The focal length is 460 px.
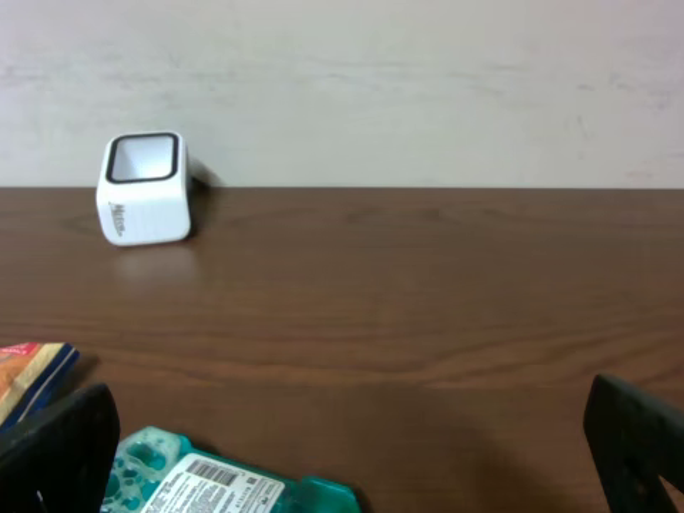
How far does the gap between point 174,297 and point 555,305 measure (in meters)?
0.327

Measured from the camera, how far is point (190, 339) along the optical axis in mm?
359

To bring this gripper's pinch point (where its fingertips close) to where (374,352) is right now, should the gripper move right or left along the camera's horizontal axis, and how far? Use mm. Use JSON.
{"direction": "right", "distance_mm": 24}

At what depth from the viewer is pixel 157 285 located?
42.2 cm

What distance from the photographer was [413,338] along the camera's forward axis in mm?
355

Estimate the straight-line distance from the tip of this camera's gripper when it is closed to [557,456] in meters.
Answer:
0.227

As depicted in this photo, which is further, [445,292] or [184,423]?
[445,292]

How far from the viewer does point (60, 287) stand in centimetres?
42.1

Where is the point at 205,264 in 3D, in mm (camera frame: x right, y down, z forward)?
(-133, 8, 452)

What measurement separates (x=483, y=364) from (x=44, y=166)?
0.598 metres

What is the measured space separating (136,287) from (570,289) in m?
0.390

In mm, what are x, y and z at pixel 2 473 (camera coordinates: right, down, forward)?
(-48, 31, 65)

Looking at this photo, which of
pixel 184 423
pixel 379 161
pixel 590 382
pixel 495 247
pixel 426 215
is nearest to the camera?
pixel 184 423

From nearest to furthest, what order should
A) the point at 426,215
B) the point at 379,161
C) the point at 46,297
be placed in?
the point at 46,297, the point at 426,215, the point at 379,161

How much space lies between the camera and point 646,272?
428 millimetres

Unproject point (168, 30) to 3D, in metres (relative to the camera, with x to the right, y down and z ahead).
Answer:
(-0.193, -0.253, 0.513)

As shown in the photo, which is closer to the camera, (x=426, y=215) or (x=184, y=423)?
(x=184, y=423)

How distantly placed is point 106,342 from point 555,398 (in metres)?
0.328

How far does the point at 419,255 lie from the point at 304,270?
115mm

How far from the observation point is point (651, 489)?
0.267 ft

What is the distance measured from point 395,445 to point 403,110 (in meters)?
0.405

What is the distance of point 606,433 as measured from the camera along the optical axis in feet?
0.291

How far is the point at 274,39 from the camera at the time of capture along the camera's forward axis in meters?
0.514

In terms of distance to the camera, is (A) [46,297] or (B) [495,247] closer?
(A) [46,297]

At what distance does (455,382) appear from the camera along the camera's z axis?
31.6 centimetres

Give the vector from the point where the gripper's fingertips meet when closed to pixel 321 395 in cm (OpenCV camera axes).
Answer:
(-1.4, 5.8, 21.3)

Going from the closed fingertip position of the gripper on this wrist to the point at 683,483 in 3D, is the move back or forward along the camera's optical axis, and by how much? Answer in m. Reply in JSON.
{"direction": "back", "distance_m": 0.026}
